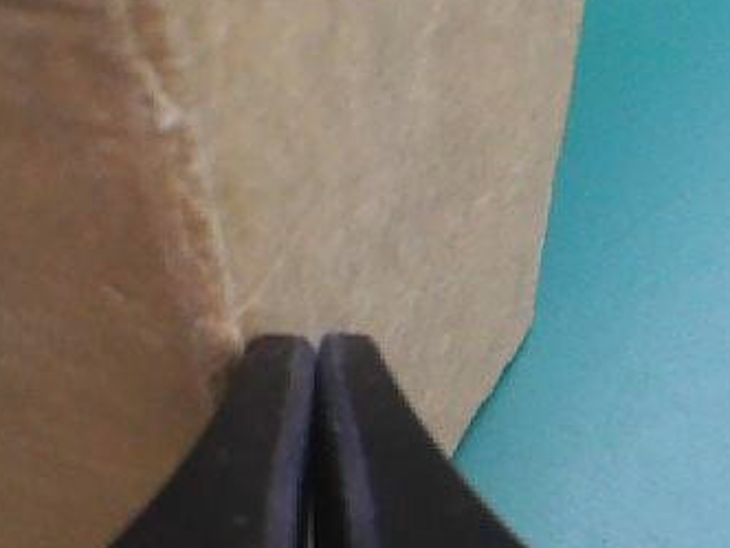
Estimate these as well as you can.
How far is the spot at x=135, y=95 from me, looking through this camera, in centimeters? 8.9 centimeters
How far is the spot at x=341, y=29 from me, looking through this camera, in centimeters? 11.3 centimeters
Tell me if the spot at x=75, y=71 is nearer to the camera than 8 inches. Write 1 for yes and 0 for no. 1
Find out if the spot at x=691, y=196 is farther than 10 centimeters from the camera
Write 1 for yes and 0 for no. 1
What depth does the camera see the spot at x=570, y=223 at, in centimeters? 28.1 centimeters
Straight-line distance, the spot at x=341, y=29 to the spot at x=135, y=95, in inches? 1.2 inches
